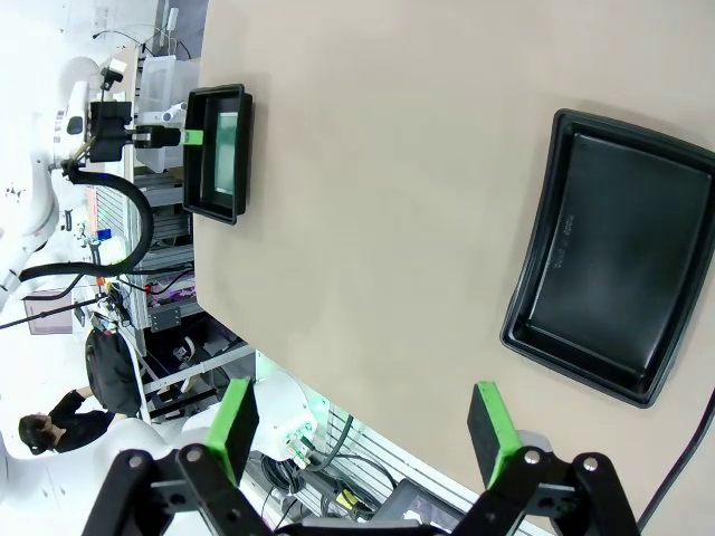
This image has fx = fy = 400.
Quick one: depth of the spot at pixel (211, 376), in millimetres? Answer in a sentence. From the lens, the spot at pixel (211, 376) is about 2738 millimetres away.
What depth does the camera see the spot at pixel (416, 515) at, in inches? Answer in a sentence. The spot at pixel (416, 515) sits 23.5 inches from the camera.
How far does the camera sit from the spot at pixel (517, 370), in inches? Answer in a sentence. Seen from the camera, the spot at pixel (517, 370) lies at a depth of 13.2 inches.
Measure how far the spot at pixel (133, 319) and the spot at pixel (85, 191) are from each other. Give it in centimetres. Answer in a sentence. The vector from the spot at pixel (133, 319) to the spot at pixel (85, 191) has a length of 97.4 centimetres.
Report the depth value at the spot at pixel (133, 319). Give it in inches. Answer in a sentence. From the viewpoint of this photo, the spot at pixel (133, 319) is 63.1 inches away.
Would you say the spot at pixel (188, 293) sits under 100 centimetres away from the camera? no
